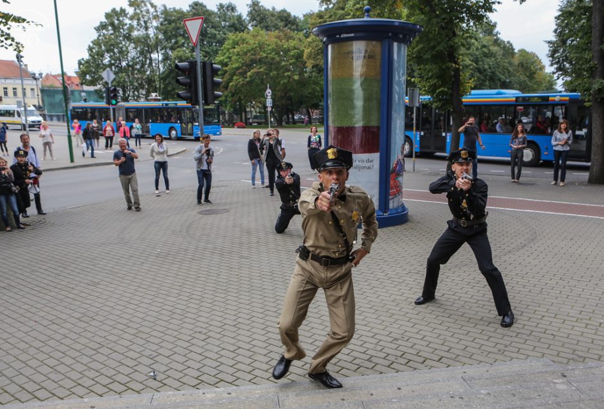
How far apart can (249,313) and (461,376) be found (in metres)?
2.65

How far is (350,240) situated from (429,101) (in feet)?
53.0

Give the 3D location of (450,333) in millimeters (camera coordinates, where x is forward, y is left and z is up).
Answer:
(5247, -1505, -1312)

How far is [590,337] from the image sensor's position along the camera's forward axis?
5.08 metres

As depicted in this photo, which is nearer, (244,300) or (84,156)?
(244,300)

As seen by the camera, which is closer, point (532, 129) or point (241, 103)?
point (532, 129)

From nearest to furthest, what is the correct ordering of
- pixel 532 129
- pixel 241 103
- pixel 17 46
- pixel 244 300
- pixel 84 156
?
1. pixel 244 300
2. pixel 17 46
3. pixel 532 129
4. pixel 84 156
5. pixel 241 103

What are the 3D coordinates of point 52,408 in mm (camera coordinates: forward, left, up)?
(3797, 1833, -1494)

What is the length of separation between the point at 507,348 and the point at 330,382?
192 cm

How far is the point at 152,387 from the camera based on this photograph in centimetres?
431

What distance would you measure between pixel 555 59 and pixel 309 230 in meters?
40.4

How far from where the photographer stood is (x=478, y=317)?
566 centimetres

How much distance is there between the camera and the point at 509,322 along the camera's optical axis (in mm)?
5371

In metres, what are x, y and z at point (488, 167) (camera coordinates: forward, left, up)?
(21.15, -7.62, 1.53)

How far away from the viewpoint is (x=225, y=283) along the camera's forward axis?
712 centimetres

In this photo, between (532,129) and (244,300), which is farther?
(532,129)

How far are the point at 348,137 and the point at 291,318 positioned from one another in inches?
251

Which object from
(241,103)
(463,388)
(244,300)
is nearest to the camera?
(463,388)

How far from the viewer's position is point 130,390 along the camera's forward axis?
427cm

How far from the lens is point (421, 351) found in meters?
4.87

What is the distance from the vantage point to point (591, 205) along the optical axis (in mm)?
12148

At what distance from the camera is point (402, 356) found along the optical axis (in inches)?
187

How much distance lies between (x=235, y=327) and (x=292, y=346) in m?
1.58
